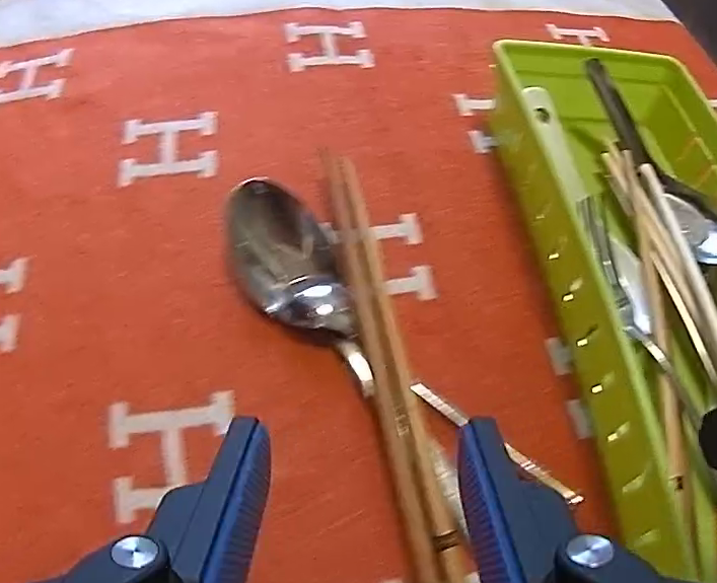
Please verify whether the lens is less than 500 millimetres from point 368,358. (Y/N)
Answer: Y
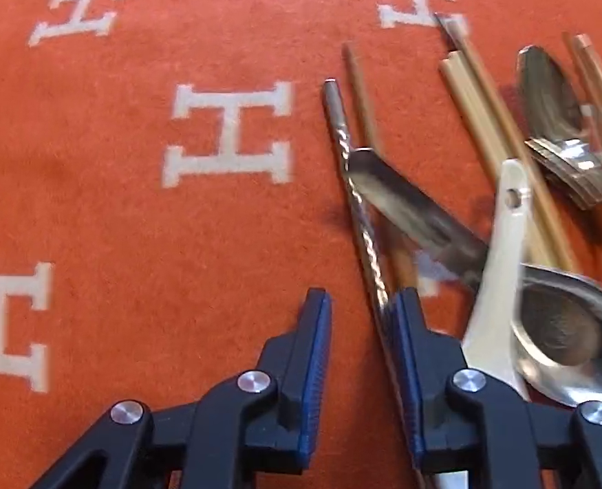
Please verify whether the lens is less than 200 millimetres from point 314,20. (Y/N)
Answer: Y
